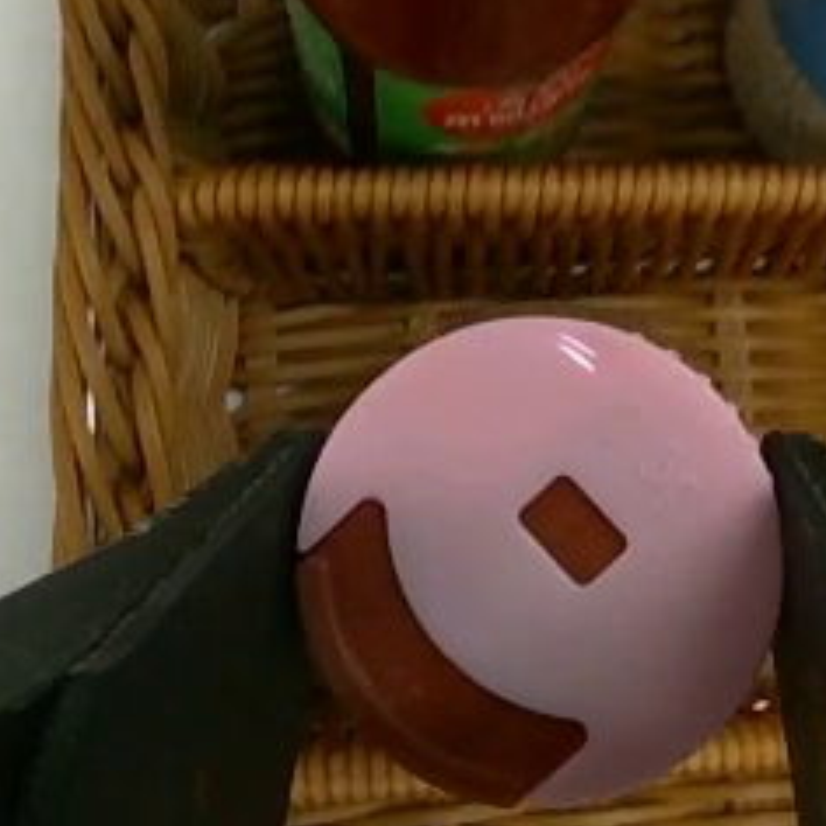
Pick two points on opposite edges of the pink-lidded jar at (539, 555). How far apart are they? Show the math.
Physical span ≈ 4.5 cm
Endpoints: (539, 316), (539, 806)
Apparent span = 806 − 316 = 490 px
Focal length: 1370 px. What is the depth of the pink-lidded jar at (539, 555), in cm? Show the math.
Depth = focal length × physical span / apparent span = 1370 × 4.5 / 490 = 12.6 cm
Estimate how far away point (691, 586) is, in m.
0.125
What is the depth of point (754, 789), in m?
0.252
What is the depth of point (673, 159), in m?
0.269
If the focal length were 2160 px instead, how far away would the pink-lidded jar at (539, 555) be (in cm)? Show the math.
Depth = focal length × physical span / apparent span = 2160 × 4.5 / 490 = 19.8 cm
